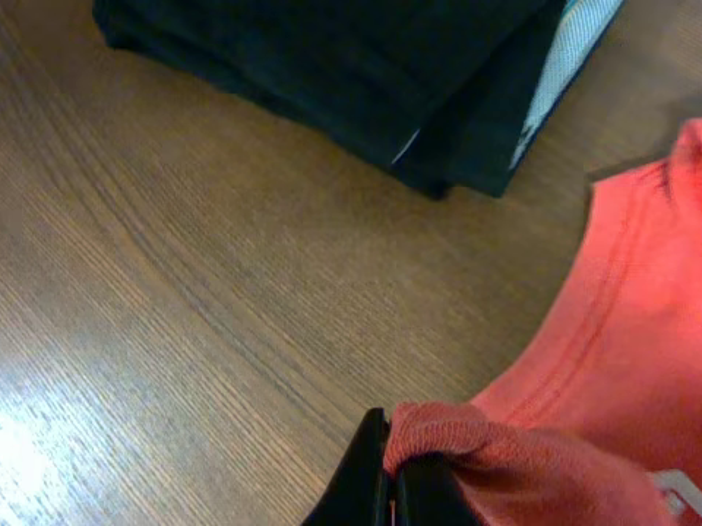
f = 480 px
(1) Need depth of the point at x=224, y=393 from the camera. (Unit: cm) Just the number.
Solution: 23.6
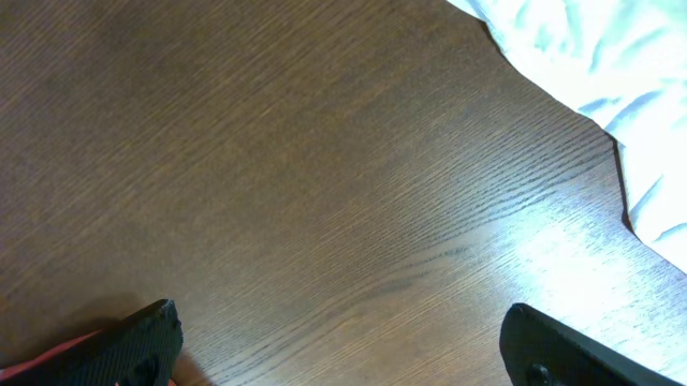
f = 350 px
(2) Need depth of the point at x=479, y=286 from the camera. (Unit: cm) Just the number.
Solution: 27.6
